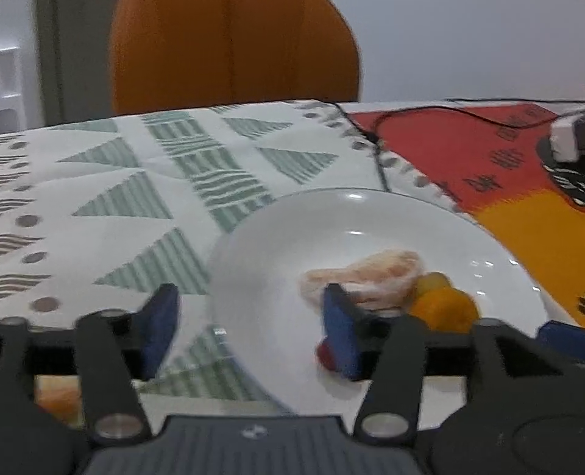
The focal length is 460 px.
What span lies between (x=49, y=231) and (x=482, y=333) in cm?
30.3

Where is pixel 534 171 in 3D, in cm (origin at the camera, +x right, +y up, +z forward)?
(30.7, 7.5, 50.9)

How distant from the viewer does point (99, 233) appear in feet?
1.013

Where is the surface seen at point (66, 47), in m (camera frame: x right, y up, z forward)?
(-0.800, 0.664, 1.364)

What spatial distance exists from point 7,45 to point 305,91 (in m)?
1.165

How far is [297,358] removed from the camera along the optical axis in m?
0.247

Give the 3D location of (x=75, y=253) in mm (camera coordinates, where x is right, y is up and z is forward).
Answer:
(-149, -14, 287)

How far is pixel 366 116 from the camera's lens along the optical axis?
570 millimetres

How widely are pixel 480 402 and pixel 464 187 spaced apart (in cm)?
42.1

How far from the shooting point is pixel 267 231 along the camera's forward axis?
0.293 meters

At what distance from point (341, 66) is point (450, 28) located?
35.5 cm

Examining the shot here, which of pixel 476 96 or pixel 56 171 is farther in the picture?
pixel 476 96

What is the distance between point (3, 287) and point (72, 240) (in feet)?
0.213

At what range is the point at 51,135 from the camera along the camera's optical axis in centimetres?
41.6

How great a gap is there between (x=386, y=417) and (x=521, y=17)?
0.948 m

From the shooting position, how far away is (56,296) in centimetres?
25.6

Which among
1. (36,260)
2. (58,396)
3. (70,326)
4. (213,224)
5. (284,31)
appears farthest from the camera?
(284,31)

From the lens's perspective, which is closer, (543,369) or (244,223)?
(543,369)

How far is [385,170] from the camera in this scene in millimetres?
429

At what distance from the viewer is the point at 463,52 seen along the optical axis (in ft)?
3.029

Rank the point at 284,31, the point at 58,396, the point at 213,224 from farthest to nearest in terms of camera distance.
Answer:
the point at 284,31 → the point at 213,224 → the point at 58,396

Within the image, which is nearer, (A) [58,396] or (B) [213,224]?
(A) [58,396]

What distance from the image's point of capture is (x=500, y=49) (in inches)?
32.71
